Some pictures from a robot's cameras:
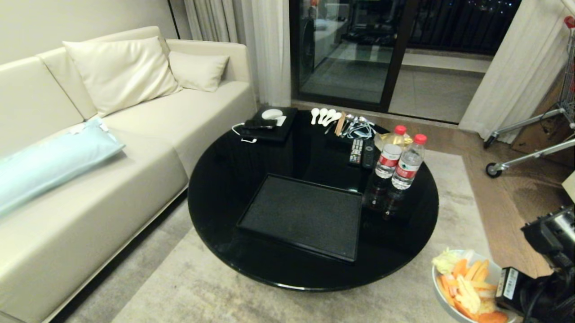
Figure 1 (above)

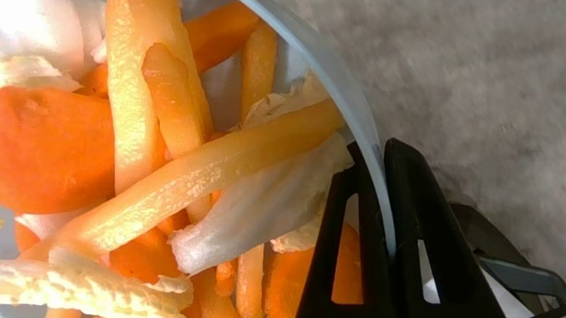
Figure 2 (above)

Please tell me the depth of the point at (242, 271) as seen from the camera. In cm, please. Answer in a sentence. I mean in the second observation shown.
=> The camera depth at the point at (242, 271) is 13.2 cm.
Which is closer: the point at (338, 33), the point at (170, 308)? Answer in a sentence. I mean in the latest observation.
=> Checking the point at (338, 33) against the point at (170, 308), the one with less depth is the point at (170, 308).
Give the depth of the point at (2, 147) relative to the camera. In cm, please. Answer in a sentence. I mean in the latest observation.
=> From the lens, the point at (2, 147) is about 11.5 cm away.
